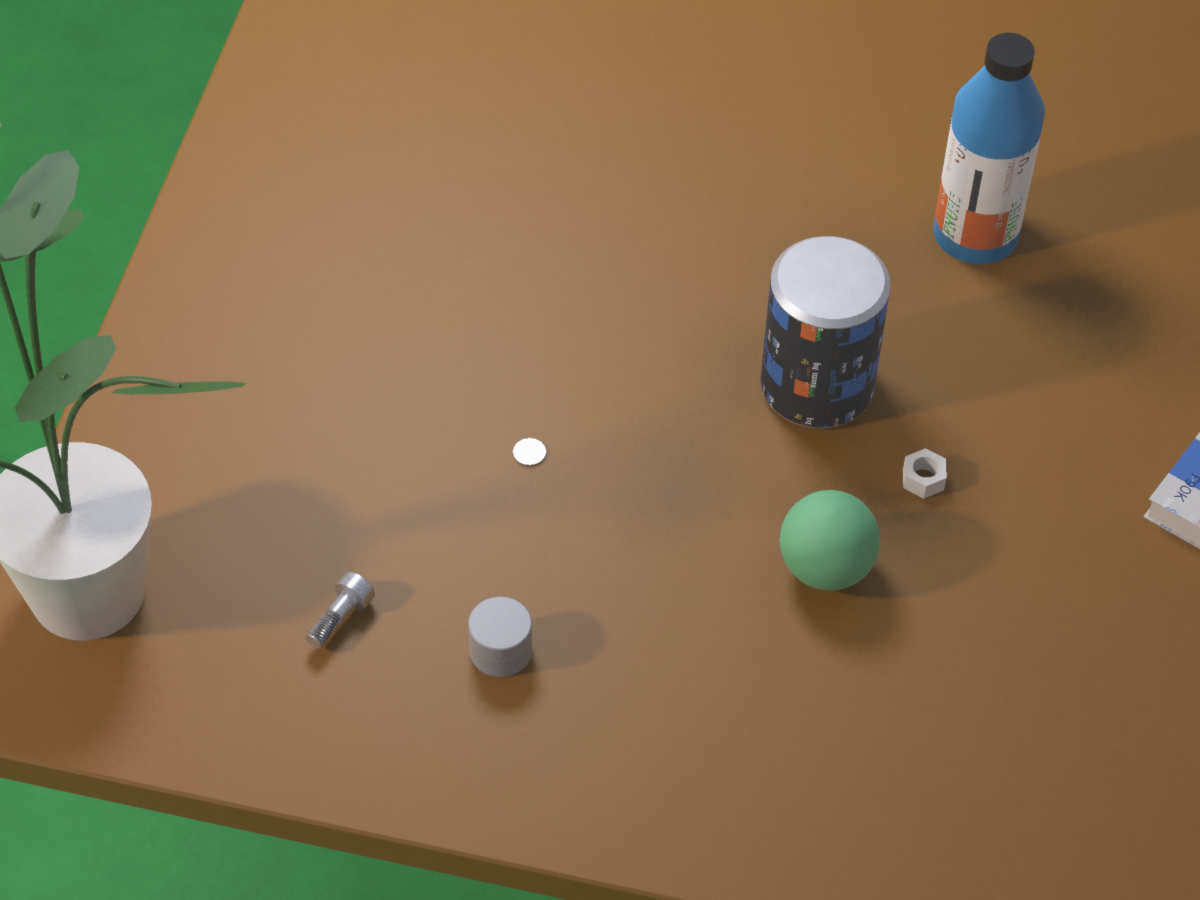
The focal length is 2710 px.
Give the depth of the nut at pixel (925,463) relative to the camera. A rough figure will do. 6 feet.
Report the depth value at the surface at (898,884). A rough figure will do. 5 feet.
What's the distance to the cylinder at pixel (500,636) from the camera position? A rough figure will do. 5 feet.
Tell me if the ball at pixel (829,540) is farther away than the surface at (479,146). Nope.
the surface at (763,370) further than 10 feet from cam Nope.
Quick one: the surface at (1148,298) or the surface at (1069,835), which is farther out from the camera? The surface at (1148,298).
